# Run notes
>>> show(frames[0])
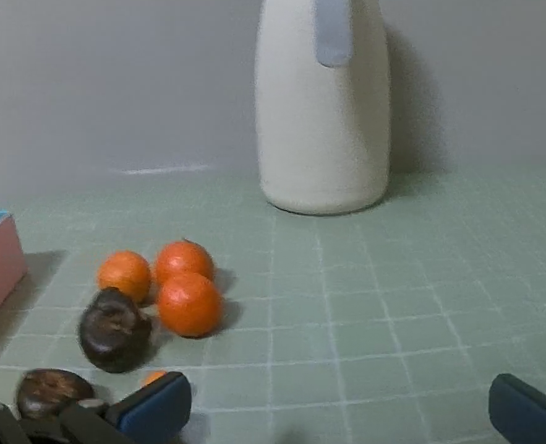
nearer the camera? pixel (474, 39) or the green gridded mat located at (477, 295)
The green gridded mat located at (477, 295), I think.
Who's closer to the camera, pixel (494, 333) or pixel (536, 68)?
Pixel (494, 333) is the nearer one.
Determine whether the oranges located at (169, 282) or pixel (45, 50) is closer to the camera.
That's the oranges located at (169, 282).
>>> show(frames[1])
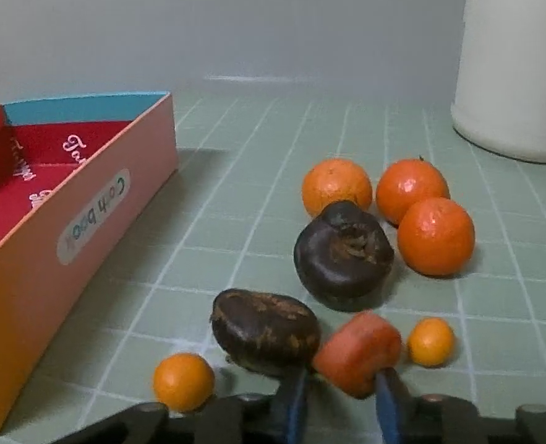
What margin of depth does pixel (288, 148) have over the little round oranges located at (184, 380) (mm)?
Pixel (288, 148) is farther by 209 mm.
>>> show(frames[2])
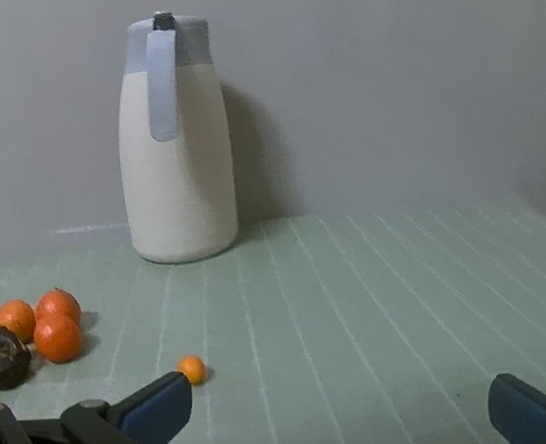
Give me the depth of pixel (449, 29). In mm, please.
Estimated at 578 mm.
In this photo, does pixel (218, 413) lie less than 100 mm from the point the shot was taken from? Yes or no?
No.
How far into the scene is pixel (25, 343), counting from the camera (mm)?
Depth: 357 mm.
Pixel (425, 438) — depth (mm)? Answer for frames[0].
Roughly 188 mm.
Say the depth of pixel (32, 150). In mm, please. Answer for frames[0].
Depth: 556 mm.
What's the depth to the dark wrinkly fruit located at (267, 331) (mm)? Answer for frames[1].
It's roughly 157 mm from the lens.
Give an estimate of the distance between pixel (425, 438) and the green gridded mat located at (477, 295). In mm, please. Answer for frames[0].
Somewhere around 133 mm.
